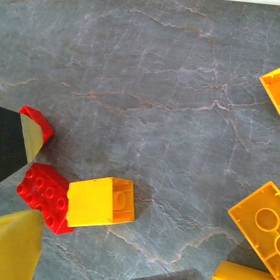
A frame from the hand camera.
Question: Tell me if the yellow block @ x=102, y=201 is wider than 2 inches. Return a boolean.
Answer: False

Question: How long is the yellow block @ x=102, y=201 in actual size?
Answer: Estimated 2 inches.

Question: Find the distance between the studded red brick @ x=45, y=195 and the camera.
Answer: 8 inches, roughly.

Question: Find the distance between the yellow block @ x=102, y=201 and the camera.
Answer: Roughly 6 inches from the viewpoint.

